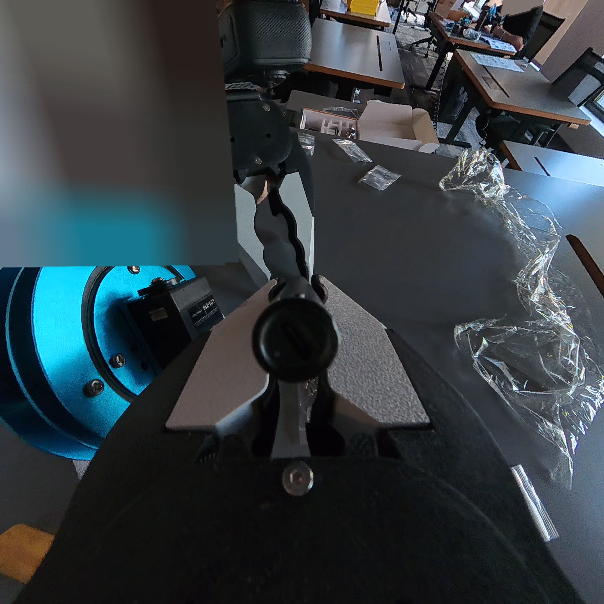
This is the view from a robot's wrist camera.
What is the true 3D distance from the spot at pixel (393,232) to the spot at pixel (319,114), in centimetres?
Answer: approximately 131.8 cm
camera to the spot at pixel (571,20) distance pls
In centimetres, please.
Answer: approximately 356.3 cm
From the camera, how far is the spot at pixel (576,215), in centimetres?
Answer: approximately 38.4 cm
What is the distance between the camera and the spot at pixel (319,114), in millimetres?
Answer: approximately 1296 mm
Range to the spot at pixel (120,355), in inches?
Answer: approximately 4.4 in
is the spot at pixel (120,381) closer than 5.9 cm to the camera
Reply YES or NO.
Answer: NO
